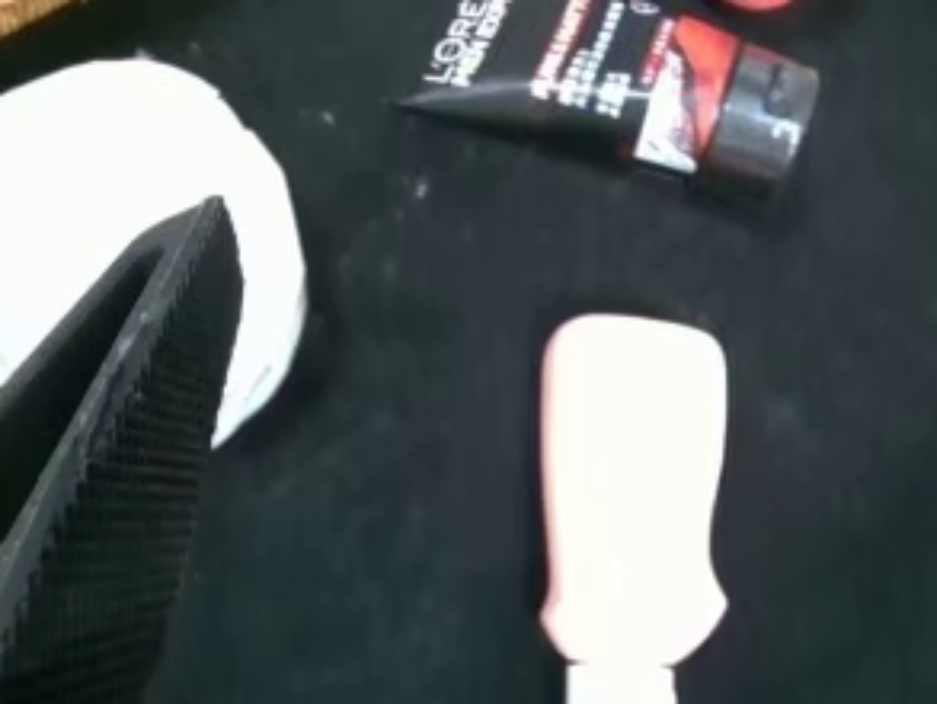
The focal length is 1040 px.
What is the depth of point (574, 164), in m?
0.345
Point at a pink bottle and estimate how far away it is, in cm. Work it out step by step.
Location: (631, 478)
Edge pixels: (545, 534), (711, 534)
Span in the image = 711 - 545 = 166 px
True span ≈ 4.7 cm
Depth = focal length * true span / span in the image = 1040 * 4.7 / 166 = 29.4 cm
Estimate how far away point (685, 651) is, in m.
0.276
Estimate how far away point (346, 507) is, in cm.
28.3
